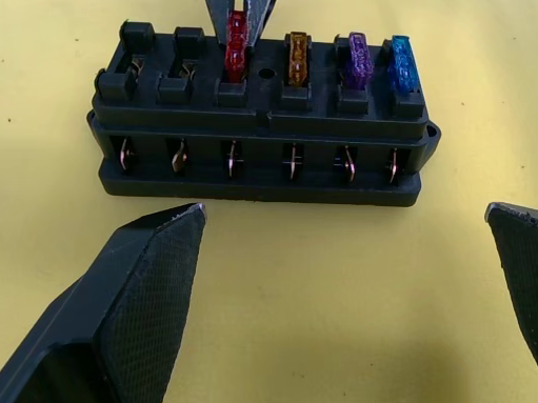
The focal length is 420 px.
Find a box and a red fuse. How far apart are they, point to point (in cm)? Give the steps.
Box: at (262, 133), depth ~ 11.4 cm
Red fuse: at (235, 47), depth ~ 11.1 cm
Difference in the image plane ~ 2.4 cm
Depth difference = 11.4 - 11.1 = 0.3 cm
Straight-line distance = sqrt(difference in the image plane**2 + depth difference**2) = sqrt(2.4**2 + 0.3**2) = 2.4 cm
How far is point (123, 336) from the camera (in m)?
0.060
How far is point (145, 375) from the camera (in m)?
0.067
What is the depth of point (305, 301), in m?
0.106
